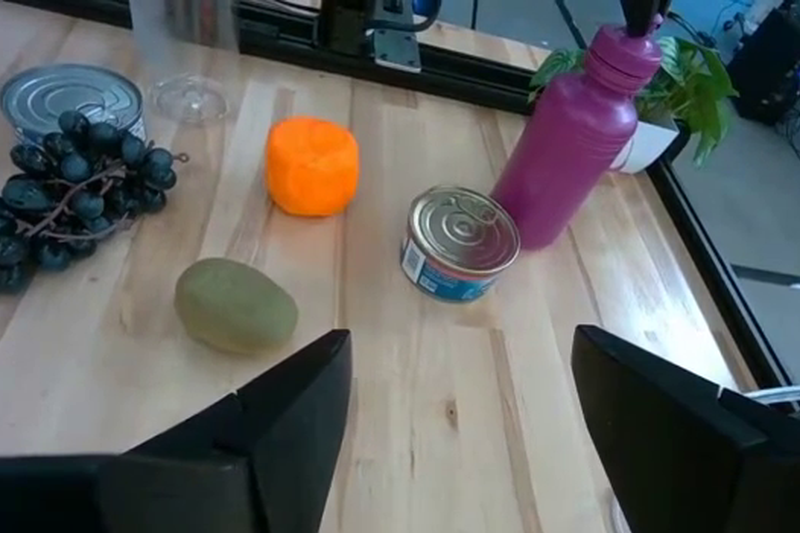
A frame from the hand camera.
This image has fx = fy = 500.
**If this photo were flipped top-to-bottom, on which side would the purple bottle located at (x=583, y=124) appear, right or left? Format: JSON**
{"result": "right"}

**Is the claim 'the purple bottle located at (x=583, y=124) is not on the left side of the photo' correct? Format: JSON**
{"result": "yes"}

